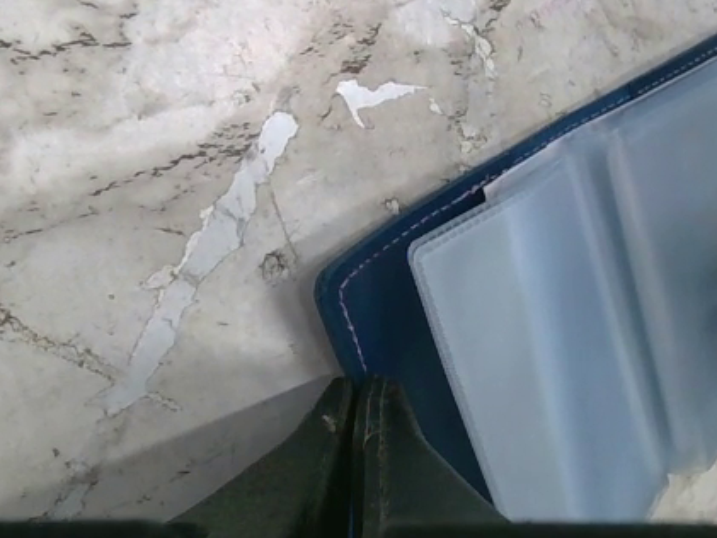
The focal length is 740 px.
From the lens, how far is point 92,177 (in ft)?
0.417

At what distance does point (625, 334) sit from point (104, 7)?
133 mm

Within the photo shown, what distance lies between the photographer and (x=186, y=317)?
136 mm

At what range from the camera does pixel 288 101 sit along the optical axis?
144 mm

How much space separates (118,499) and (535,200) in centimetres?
10.3

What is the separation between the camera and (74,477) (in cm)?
12.8

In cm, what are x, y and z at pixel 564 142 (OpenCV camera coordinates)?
(4.8, -2.9, 17.1)

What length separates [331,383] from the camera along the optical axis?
5.43 inches

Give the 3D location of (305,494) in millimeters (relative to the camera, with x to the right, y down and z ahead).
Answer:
(-6, 26, 85)

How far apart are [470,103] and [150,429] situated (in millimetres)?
96

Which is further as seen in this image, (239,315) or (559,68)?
(559,68)

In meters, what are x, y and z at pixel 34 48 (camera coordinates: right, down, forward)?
(-0.052, -0.035, 0.122)

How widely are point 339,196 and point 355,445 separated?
57 millimetres

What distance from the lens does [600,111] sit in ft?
0.587

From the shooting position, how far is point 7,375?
12.2cm

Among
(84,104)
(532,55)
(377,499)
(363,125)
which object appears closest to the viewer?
(377,499)

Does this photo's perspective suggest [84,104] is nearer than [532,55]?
Yes

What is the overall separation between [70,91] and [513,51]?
96 mm

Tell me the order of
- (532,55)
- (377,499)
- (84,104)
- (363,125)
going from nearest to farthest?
(377,499)
(84,104)
(363,125)
(532,55)

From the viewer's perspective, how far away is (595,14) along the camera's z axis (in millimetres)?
181

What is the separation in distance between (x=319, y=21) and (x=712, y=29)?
123 millimetres

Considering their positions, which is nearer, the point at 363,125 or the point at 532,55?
the point at 363,125

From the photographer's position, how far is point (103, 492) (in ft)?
0.427
